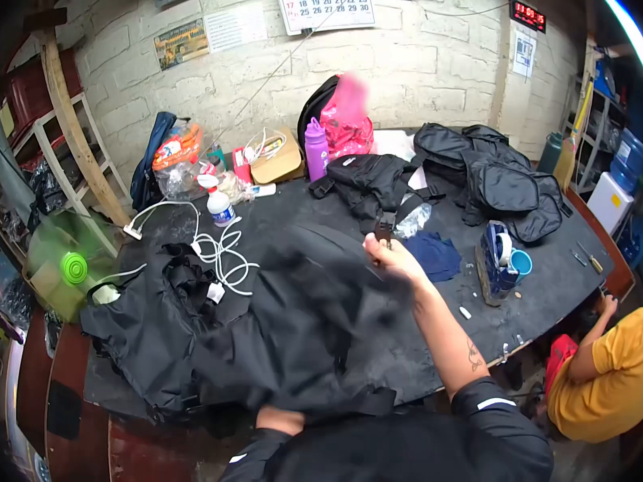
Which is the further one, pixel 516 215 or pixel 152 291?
pixel 516 215

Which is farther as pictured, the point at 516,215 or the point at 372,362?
the point at 516,215

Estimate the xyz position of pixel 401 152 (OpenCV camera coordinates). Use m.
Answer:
(0.311, -0.344, 0.885)

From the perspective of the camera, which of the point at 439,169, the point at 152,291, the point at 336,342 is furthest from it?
the point at 439,169

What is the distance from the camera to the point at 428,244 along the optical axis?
669mm

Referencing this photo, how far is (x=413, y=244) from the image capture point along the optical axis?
676 millimetres

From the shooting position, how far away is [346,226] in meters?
0.751

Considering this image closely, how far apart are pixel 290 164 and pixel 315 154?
10.3cm

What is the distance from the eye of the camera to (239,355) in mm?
317

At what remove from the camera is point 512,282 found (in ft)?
1.511

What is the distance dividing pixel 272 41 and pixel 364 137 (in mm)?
657

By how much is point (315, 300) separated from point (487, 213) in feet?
2.330

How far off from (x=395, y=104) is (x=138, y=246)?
1.406m

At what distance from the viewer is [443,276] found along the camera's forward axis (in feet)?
1.951

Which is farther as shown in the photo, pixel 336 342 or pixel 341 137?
pixel 341 137

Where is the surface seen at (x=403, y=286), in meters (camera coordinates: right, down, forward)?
(0.099, 0.054, 0.283)

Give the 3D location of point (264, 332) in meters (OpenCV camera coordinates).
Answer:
(-0.082, 0.133, 0.335)

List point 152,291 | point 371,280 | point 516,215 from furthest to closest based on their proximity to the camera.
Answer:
point 516,215 → point 152,291 → point 371,280

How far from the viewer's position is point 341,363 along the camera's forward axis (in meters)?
0.359

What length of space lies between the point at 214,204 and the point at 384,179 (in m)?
0.543

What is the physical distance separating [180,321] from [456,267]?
66.5 centimetres

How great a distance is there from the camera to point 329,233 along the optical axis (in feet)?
1.196

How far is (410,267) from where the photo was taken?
334 mm
